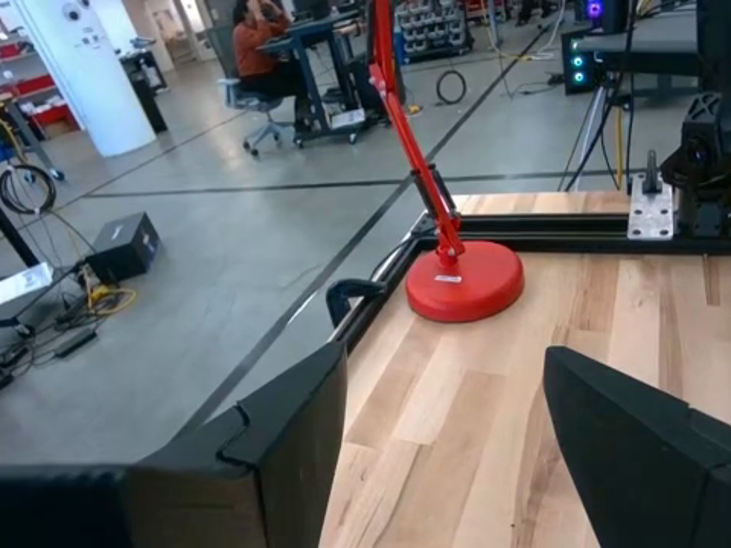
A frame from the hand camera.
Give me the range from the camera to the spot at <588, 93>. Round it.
12 ft.
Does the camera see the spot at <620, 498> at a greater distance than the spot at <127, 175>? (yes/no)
No.
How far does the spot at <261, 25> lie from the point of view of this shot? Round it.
12 ft.
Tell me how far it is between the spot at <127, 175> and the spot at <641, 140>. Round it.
15 ft.
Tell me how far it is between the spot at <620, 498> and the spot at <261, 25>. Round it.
13 ft.
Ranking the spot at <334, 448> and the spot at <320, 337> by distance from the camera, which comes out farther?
The spot at <320, 337>.
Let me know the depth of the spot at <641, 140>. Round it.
9 ft.
